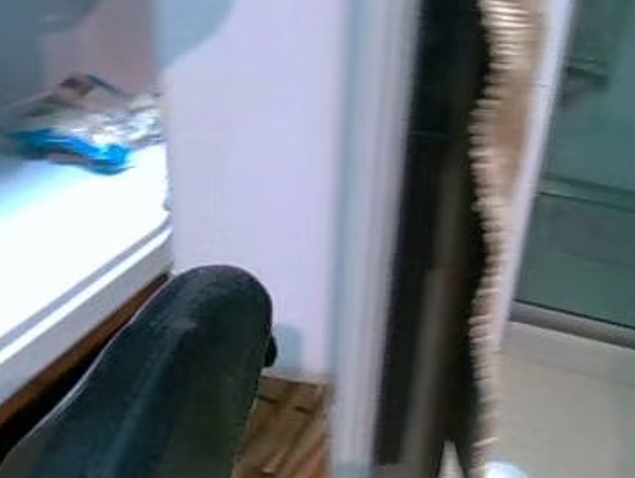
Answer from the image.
(1) which of the spot at pixel <144, 422> and the spot at pixel <211, 289> does the camera see from farther away
Solution: spot at pixel <211, 289>
(2) which of the spot at pixel <225, 383> and the spot at pixel <27, 328> does the camera see from farther away
Solution: spot at pixel <27, 328>
(3) which of the spot at pixel <22, 383> and the spot at pixel <175, 386> does the camera see from farther away
Solution: spot at pixel <22, 383>
(4) Can you estimate how far the spot at pixel <27, 328> is from the spot at pixel <225, 383>, in cm?
Solution: 27.9
(5) From where this photo was taken, how far away is the spot at pixel <225, 392>, in cm?
Solution: 8.6
